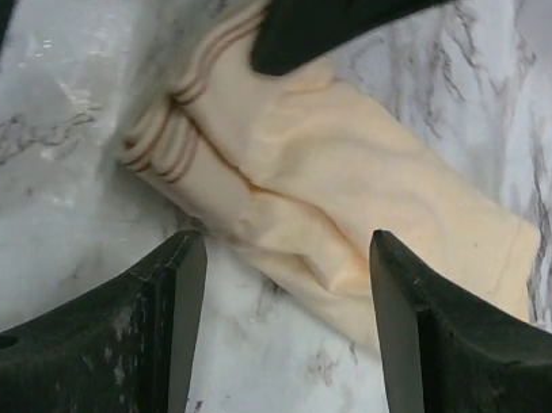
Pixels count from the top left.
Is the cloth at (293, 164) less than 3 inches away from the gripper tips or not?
Yes.
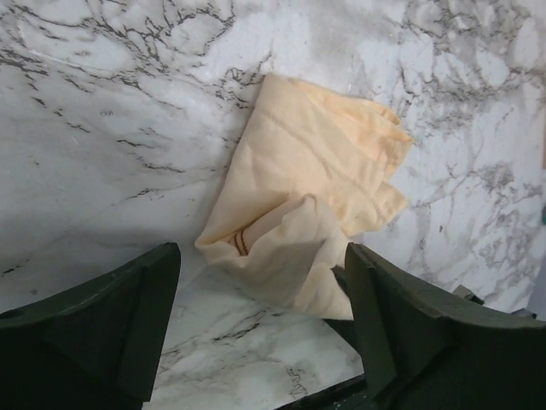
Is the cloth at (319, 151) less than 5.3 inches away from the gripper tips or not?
Yes.
